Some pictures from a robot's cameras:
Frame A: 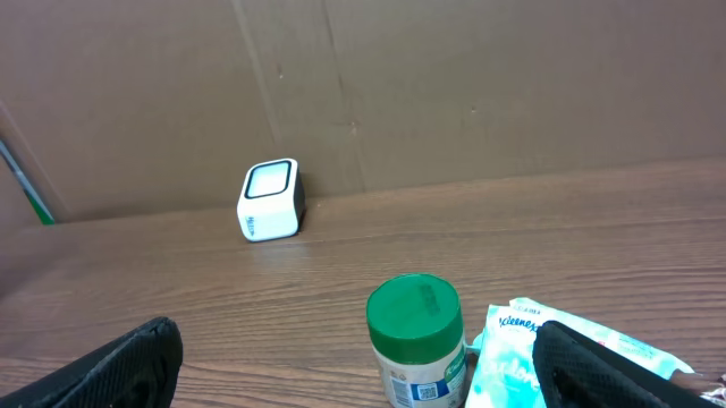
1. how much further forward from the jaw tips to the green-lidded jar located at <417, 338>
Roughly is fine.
Approx. 10 centimeters.
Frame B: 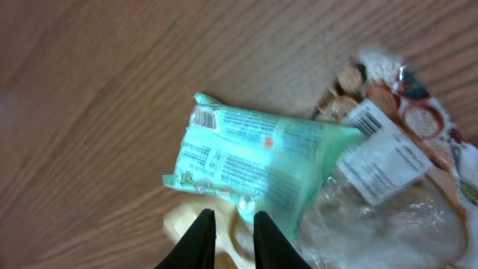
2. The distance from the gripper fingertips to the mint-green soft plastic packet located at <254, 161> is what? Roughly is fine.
7 centimeters from the fingertips.
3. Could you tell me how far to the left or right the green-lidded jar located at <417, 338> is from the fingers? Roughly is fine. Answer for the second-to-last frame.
3 centimeters to the right to line up with the green-lidded jar located at <417, 338>.
